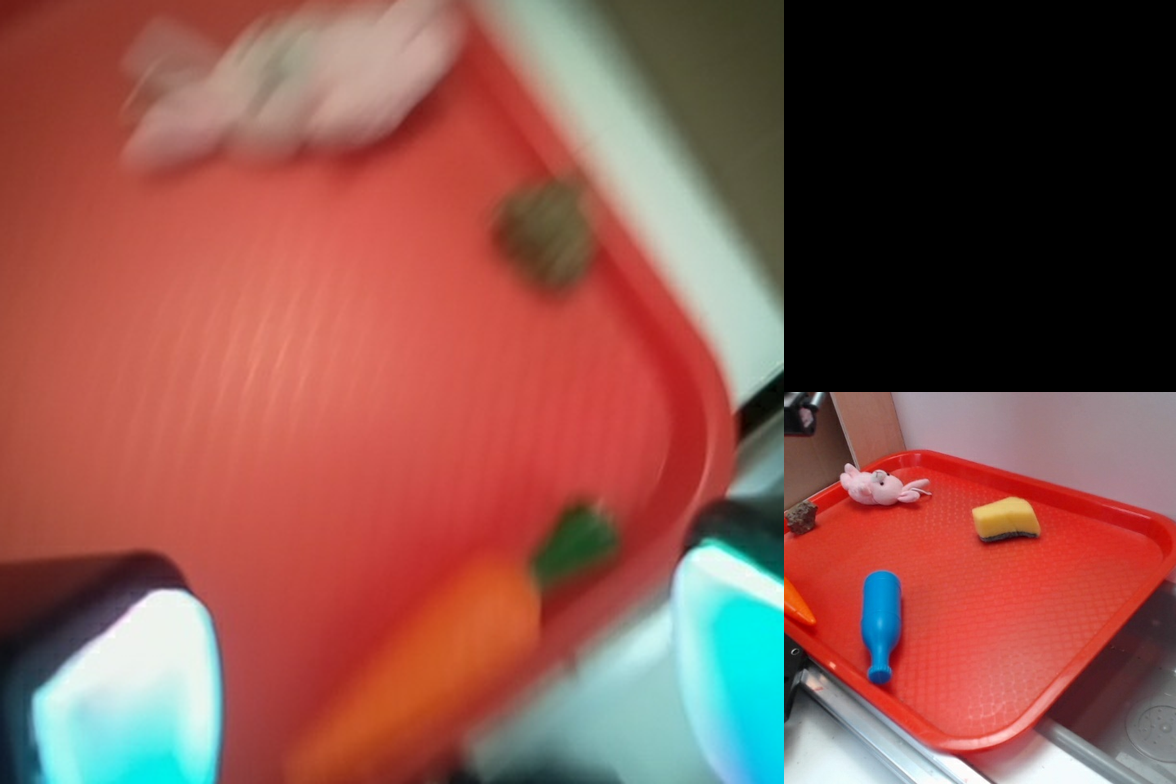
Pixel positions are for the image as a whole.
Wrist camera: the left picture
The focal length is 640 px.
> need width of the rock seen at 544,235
3.3 cm
